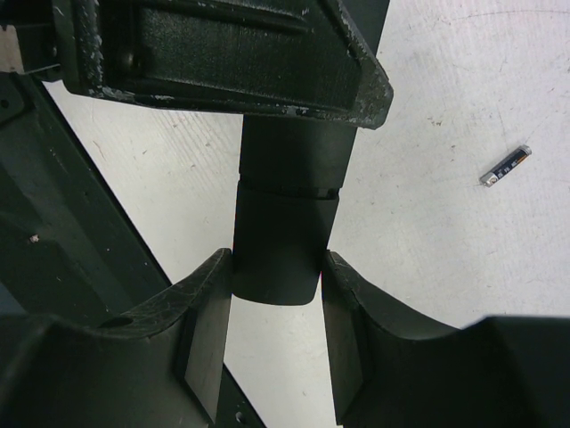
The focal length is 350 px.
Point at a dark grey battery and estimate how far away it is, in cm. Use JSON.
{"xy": [523, 152], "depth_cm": 28.2}
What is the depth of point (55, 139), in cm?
27.7
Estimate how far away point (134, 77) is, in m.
0.088
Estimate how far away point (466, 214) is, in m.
0.307
